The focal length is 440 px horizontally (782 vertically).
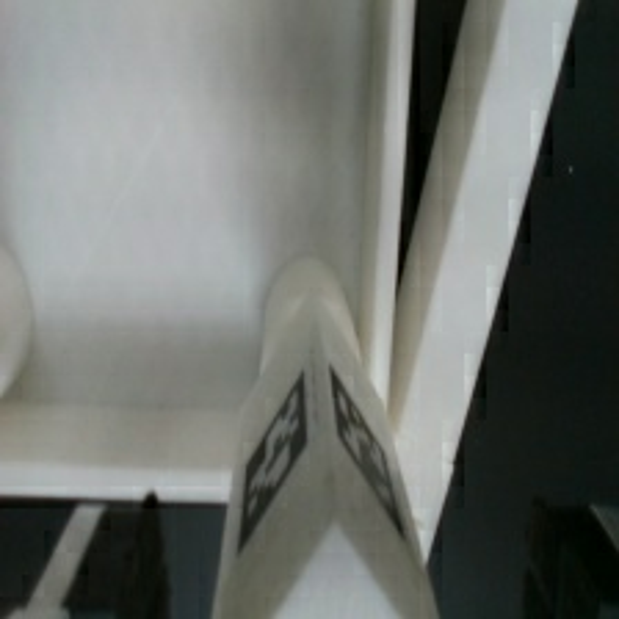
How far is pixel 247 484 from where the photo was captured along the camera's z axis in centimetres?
9.7

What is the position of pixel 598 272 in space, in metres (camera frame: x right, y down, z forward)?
(0.111, -0.007, 0.170)

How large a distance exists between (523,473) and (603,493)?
38 millimetres

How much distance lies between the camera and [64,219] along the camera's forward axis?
151mm

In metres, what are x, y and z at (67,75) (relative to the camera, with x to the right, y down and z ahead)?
(-0.080, -0.042, 0.143)

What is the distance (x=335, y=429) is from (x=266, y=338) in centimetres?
7.1

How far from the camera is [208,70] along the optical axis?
0.15m

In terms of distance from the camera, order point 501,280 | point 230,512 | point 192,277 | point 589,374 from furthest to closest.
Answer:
point 589,374, point 192,277, point 501,280, point 230,512

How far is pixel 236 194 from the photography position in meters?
0.15

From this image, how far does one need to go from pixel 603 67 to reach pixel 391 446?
0.385 ft

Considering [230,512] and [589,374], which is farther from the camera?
[589,374]

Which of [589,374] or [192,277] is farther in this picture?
[589,374]

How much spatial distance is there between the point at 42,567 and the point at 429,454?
0.15m

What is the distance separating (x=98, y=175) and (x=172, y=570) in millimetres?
93

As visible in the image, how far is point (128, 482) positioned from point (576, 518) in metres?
0.12

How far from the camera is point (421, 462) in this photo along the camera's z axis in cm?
14.6

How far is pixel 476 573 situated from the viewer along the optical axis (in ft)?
0.62

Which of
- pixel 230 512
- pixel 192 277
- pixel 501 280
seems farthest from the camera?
pixel 192 277

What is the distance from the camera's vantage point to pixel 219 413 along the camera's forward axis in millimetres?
165

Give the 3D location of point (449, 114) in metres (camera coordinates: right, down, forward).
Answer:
(0.046, -0.036, 0.148)

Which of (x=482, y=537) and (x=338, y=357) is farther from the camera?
(x=482, y=537)

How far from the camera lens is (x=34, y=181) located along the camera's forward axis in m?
0.15

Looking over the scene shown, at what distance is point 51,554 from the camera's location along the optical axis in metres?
0.17
